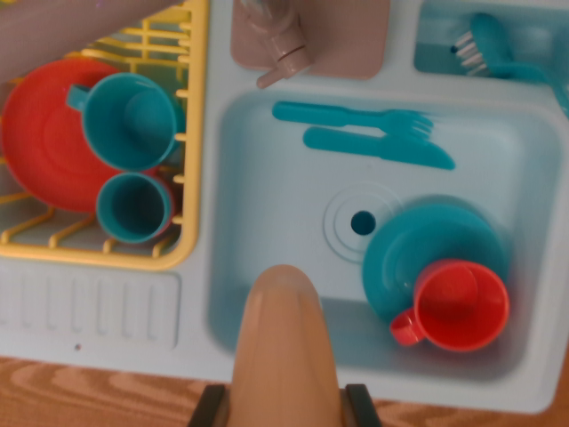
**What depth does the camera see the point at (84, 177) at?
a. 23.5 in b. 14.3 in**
b

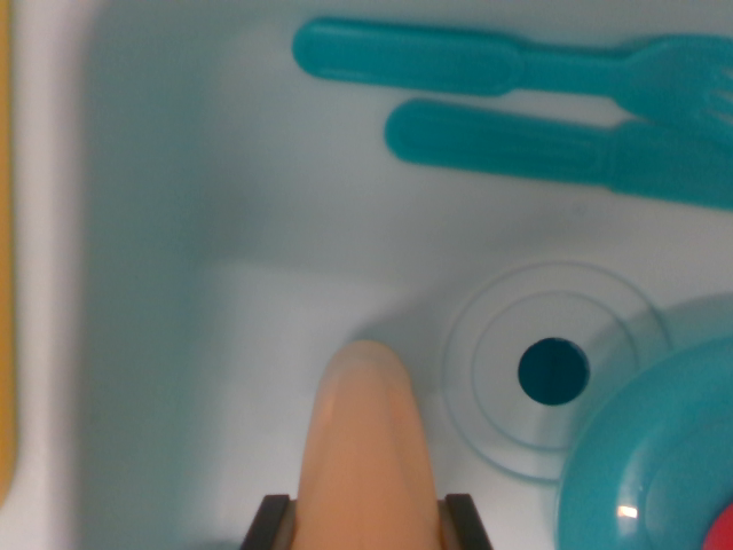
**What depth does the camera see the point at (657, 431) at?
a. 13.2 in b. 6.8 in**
b

